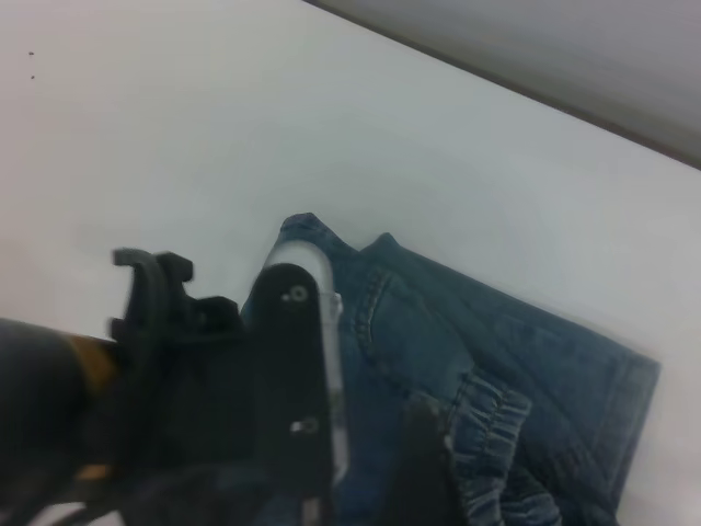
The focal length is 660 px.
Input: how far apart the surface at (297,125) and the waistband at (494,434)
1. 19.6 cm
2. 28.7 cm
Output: 2
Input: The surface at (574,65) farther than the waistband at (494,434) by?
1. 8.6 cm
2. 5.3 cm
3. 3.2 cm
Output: 1
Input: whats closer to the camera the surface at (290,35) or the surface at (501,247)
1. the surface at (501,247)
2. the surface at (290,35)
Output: 1
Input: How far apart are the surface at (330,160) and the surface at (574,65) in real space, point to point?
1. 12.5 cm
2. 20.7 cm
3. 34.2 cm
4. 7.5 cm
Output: 2
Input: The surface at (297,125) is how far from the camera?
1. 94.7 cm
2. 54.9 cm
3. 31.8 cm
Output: 2
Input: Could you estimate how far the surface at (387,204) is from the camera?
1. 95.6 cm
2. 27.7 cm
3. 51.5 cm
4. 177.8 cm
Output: 3
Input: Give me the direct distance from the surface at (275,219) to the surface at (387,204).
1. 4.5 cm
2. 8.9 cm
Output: 2
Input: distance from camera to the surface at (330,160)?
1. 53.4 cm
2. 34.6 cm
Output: 1
